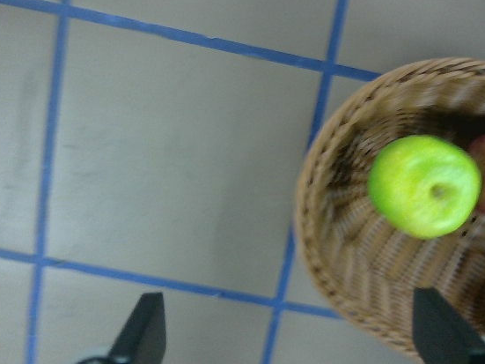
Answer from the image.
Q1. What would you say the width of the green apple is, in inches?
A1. Something like 3.1 inches.

